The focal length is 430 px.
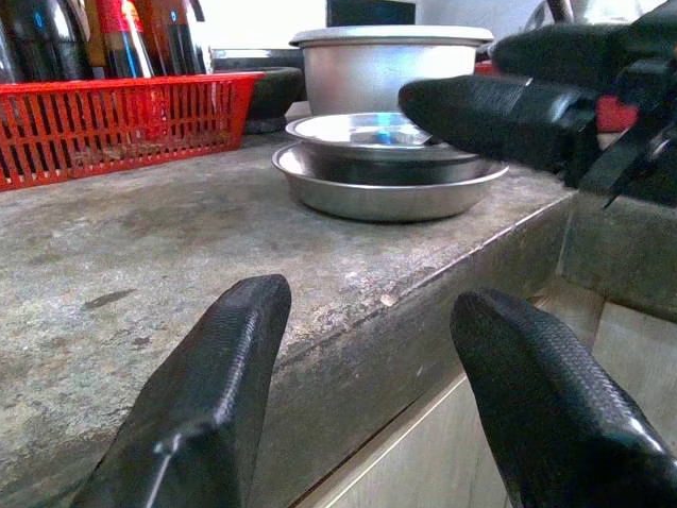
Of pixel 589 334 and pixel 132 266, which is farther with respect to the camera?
pixel 589 334

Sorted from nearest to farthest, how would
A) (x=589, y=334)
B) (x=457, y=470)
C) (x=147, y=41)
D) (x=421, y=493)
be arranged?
(x=421, y=493)
(x=457, y=470)
(x=589, y=334)
(x=147, y=41)

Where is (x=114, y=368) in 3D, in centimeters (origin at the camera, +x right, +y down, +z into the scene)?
(-8.0, 4.1, 15.4)

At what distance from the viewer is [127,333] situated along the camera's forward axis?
6.88 inches

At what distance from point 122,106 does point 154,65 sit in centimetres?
7.3

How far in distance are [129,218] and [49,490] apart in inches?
8.67

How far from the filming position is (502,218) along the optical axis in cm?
29.1

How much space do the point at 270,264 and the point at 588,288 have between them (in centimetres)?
27.4

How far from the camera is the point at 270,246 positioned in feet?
0.84

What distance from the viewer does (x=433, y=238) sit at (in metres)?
0.26

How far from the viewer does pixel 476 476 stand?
1.270ft

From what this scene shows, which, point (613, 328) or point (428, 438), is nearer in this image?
point (428, 438)

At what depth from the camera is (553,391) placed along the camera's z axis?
0.06 m

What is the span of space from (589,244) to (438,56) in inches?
9.83

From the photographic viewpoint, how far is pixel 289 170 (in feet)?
0.97

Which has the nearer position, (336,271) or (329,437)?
(329,437)

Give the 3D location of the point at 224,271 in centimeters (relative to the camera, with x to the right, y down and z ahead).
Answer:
(-5.9, 0.9, 22.5)

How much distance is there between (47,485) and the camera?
0.383ft

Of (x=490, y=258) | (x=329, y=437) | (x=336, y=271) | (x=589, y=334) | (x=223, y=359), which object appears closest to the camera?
(x=223, y=359)

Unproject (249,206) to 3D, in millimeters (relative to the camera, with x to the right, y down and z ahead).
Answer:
(-66, -35, 322)

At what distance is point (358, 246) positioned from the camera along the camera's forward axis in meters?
0.25

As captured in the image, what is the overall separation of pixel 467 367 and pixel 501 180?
0.32 m

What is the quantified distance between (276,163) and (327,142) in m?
0.05
